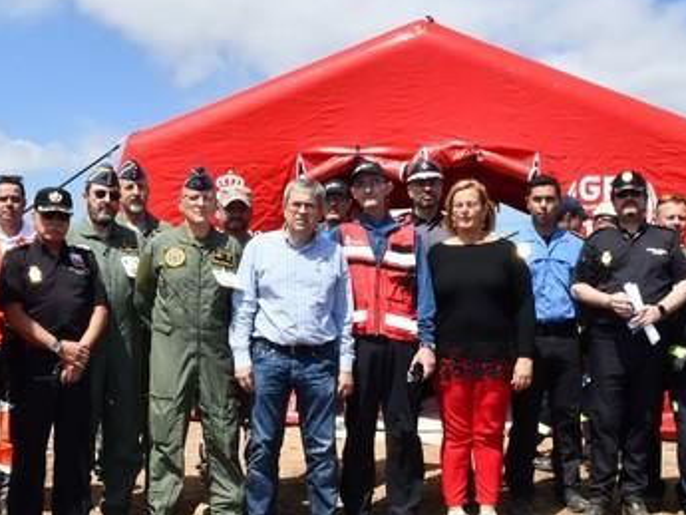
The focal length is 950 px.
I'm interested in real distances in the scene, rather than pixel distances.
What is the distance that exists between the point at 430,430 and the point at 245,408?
2921 millimetres

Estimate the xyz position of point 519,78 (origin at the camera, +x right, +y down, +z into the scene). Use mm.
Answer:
(1386, -1400, 7699)

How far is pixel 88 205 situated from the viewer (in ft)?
15.8

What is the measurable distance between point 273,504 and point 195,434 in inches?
116

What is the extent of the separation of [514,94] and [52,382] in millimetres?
4765

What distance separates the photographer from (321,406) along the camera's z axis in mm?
4494

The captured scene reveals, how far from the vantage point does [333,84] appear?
7.63 meters

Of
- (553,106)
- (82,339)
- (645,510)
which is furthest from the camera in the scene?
(553,106)

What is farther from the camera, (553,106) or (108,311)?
(553,106)

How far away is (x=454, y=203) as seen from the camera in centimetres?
475

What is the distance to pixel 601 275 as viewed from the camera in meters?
5.05

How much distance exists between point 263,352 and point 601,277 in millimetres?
1849

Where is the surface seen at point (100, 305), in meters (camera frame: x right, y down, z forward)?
(-1.12, 0.22, 4.36)

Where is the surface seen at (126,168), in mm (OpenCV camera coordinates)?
(-1190, -489, 5225)

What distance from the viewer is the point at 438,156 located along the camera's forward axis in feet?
24.8

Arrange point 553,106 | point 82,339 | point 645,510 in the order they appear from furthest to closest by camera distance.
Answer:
1. point 553,106
2. point 645,510
3. point 82,339

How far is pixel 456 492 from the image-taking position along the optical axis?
190 inches

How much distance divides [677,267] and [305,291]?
1974 mm

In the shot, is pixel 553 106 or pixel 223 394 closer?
pixel 223 394

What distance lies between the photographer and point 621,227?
512 centimetres

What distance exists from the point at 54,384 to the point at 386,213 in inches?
73.0

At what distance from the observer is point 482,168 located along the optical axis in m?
7.68

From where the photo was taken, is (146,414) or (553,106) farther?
(553,106)
